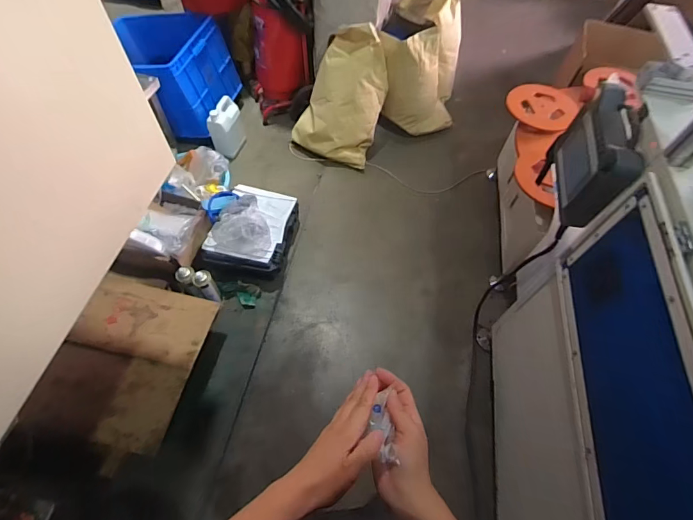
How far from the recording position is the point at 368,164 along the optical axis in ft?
6.72

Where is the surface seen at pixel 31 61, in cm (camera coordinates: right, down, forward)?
(-43.5, -27.3, 52.2)

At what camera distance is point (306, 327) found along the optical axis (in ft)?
5.05

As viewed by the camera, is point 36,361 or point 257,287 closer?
point 36,361

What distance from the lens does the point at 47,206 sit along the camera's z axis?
591mm

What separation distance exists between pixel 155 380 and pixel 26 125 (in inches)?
34.81

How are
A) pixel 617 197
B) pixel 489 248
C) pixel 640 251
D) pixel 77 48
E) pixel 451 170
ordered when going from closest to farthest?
pixel 77 48, pixel 640 251, pixel 617 197, pixel 489 248, pixel 451 170

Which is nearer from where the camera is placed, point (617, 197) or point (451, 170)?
point (617, 197)

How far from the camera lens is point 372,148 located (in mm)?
2143

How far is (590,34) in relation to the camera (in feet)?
5.70

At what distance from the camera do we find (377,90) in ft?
6.08

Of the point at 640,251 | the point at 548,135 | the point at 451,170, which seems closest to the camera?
the point at 640,251

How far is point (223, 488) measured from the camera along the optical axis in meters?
1.25

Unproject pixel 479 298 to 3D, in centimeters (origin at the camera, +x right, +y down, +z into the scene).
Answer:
(57.4, 16.5, 163.5)

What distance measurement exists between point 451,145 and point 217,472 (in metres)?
1.91

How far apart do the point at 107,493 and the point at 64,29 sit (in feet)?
3.85

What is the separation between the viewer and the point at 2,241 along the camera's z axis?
531mm

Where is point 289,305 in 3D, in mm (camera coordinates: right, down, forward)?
(-237, 189, 1567)

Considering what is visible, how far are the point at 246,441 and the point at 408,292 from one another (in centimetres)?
86.1

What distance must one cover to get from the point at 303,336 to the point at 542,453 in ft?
2.95

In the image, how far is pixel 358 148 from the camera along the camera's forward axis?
1989 millimetres

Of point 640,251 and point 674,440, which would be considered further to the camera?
point 640,251

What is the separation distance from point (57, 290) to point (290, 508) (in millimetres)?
529
